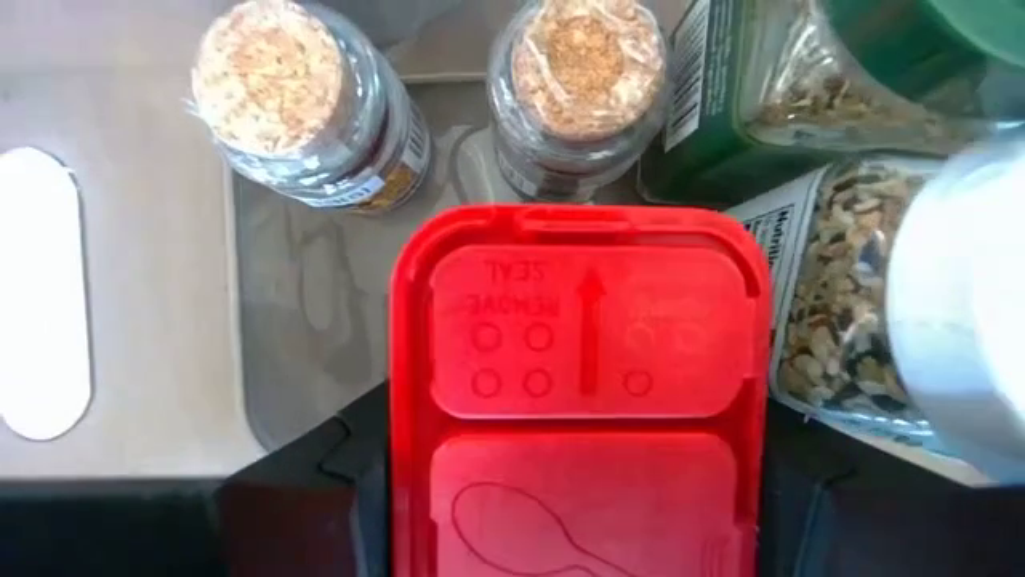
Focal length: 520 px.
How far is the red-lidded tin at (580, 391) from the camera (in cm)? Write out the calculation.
True span: about 4.8 cm
Opposite edges: (391, 391), (766, 391)
Span in pixels = 766 - 391 = 375 px
Depth = focal length * true span / span in pixels = 520 * 4.8 / 375 = 6.7 cm
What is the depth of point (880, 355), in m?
0.07
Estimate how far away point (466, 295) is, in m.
0.06
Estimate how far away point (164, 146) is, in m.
0.16
